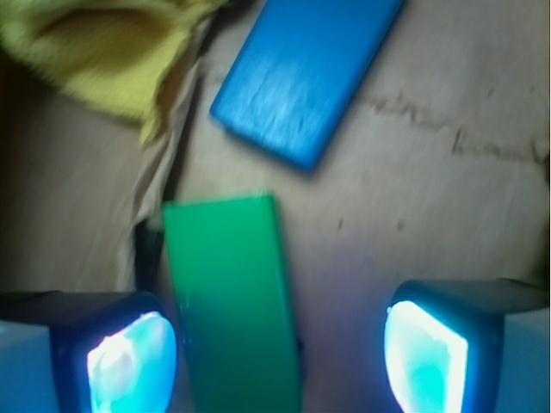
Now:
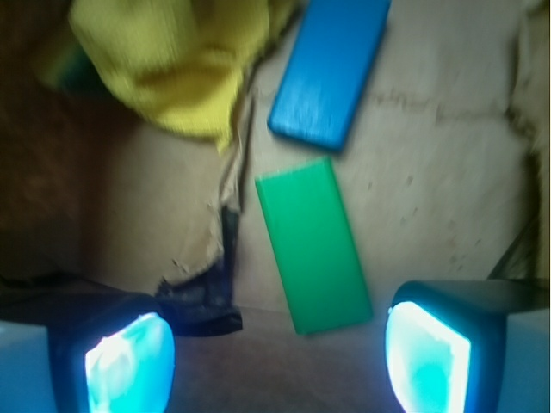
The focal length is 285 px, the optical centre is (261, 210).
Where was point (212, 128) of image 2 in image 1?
[132, 107]
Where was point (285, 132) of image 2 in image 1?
[233, 131]
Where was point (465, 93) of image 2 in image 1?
[496, 119]
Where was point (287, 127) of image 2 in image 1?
[237, 125]
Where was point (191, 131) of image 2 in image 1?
[107, 106]
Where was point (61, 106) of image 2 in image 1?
out of view
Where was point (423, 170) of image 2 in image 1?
[420, 217]
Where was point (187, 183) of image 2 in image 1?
[100, 178]
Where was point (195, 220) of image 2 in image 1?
[104, 230]
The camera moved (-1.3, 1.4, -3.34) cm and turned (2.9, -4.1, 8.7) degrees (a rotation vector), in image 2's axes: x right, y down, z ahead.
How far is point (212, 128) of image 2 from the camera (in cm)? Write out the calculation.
Same point in image 1: (132, 107)
Lens distortion: small
Corrected for the turn = (132, 107) rotated by (-2.9, 4.1, -8.7) degrees = (145, 144)
Parallax in x = 145 - 212 = -67 px
Pixels from centre = 145 - 261 = -116 px
Depth = (focal length · move right - pixels from centre · move ahead) / parallax = (285 · (-1.3) - (-116) · (-3.34)) / (-67) = (-370.5 - 387.44) / (-67) = -757.94 / (-67) = 11.3 cm
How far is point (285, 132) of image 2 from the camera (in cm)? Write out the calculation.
Same point in image 1: (233, 131)
Lens distortion: small
Corrected for the turn = (233, 131) rotated by (-2.9, 4.1, -8.7) degrees = (243, 150)
Parallax in x = 243 - 285 = -42 px
Pixels from centre = 243 - 261 = -18 px
Depth = (focal length · move right - pixels from centre · move ahead) / parallax = (285 · (-1.3) - (-18) · (-3.34)) / (-42) = (-370.5 - 60.12) / (-42) = -430.62 / (-42) = 10.3 cm
